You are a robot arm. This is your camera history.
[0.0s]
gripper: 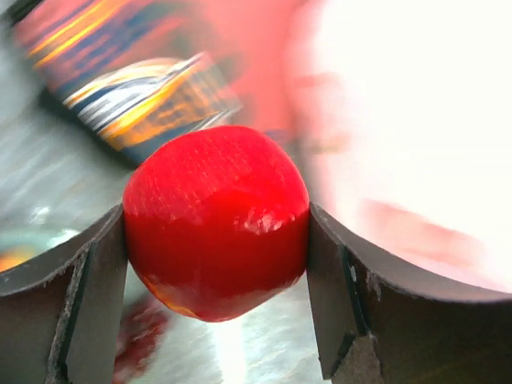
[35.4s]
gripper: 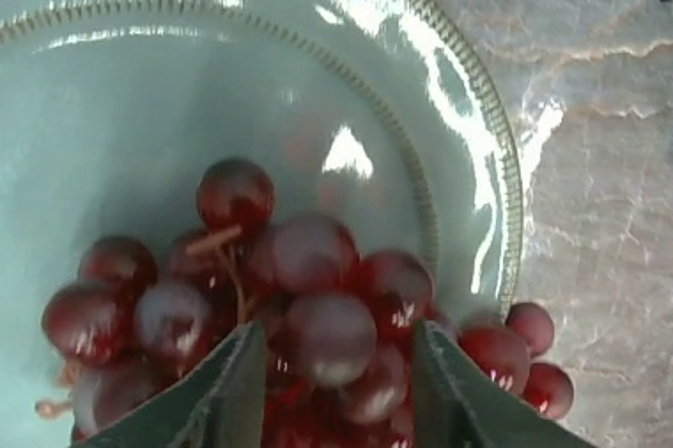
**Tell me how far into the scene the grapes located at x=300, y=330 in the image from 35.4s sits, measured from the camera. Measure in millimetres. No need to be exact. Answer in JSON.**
{"result_mm": 146}

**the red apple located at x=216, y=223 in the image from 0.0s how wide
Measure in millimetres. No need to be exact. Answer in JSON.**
{"result_mm": 69}

